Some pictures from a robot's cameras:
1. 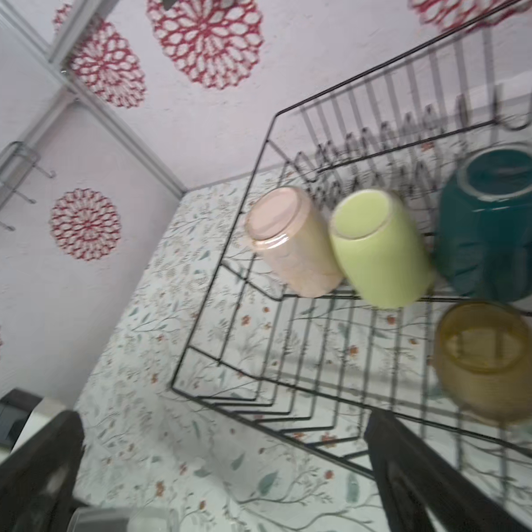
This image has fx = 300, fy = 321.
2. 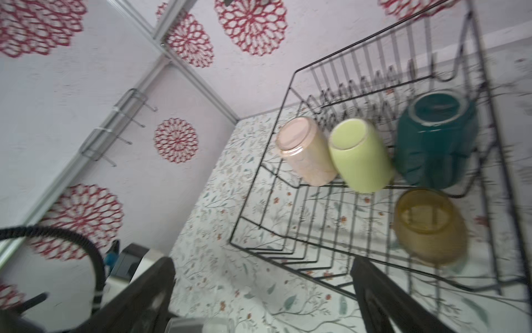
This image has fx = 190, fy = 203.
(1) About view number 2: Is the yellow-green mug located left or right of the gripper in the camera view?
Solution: Right.
